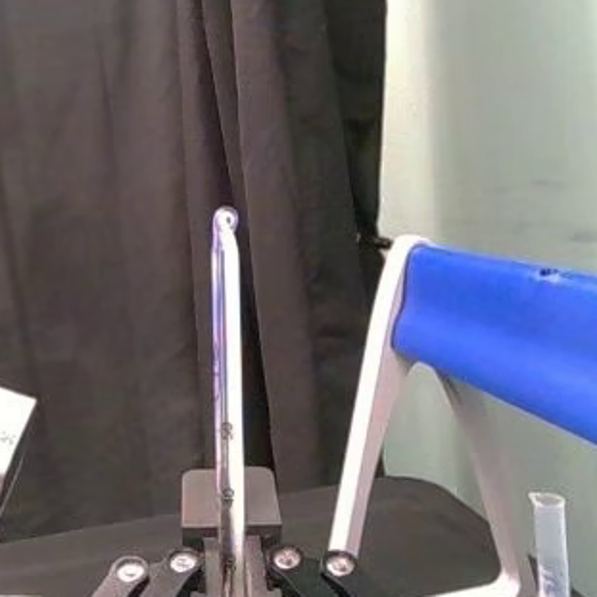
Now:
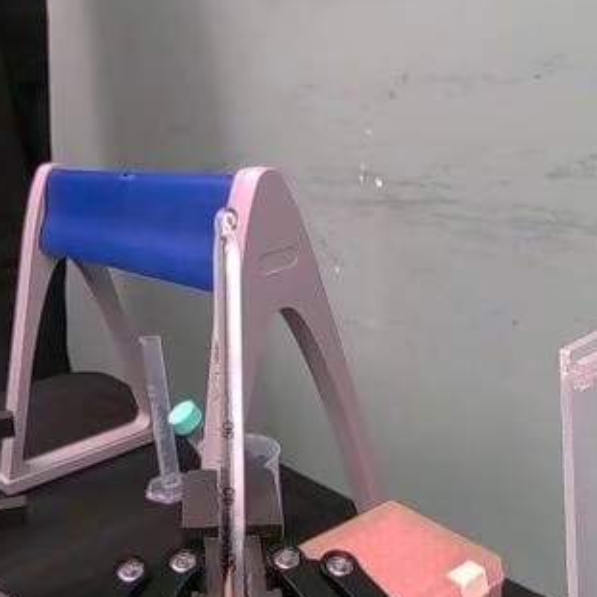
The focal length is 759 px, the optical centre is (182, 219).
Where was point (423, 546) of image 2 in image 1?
out of view
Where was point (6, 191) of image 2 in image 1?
[331, 247]
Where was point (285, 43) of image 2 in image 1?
out of view
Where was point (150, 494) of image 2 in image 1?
out of view
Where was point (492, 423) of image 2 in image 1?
out of view
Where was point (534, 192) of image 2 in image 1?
out of view
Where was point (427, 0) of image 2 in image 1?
out of view
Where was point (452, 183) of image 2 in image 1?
out of view
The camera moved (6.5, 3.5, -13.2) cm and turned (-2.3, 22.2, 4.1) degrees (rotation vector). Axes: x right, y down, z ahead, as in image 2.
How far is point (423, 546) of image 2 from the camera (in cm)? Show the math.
Same point in image 1: out of view, so can't triangulate
Depth by eye ≈ 42.6 cm
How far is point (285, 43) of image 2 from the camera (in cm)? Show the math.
Same point in image 1: out of view, so can't triangulate
Depth by eye ≈ 93.5 cm
